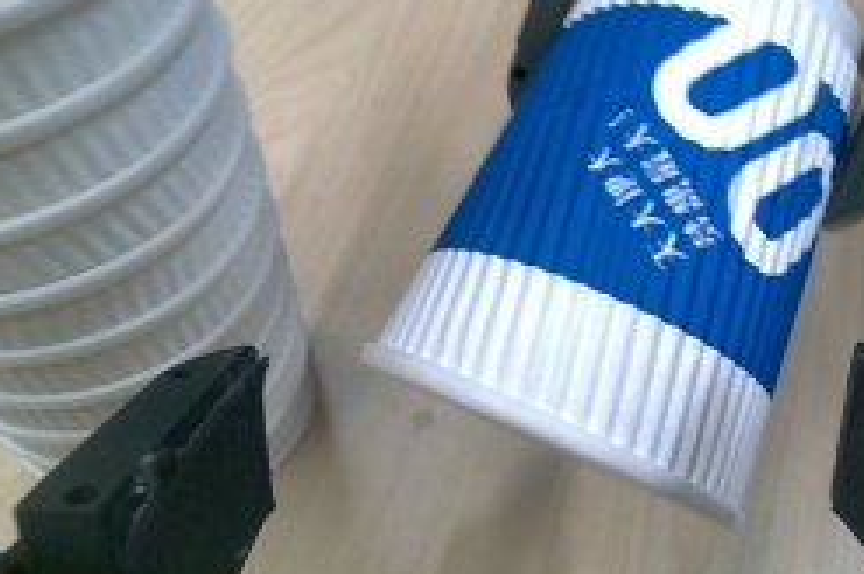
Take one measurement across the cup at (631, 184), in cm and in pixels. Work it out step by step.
Physical size ~ 5.7 cm
Edge pixels: (505, 129), (809, 263)
Size in the image = sqrt((809 - 505)**2 + (263 - 129)**2) = 332 px
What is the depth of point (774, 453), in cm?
21.5
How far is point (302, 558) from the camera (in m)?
0.191
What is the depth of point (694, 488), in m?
0.113
